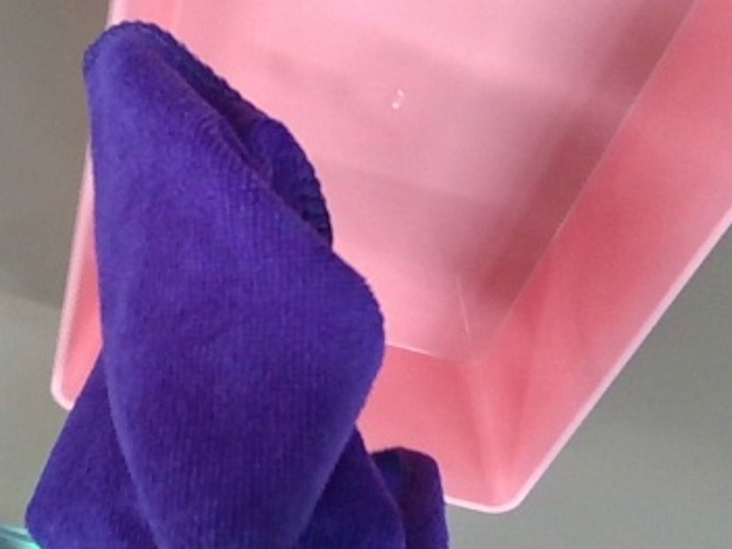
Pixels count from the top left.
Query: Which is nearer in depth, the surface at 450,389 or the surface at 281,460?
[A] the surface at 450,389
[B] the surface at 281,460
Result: [B] the surface at 281,460
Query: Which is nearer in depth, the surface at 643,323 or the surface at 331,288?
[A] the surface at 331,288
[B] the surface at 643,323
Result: [A] the surface at 331,288
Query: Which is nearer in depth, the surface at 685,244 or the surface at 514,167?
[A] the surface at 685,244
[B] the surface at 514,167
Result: [A] the surface at 685,244
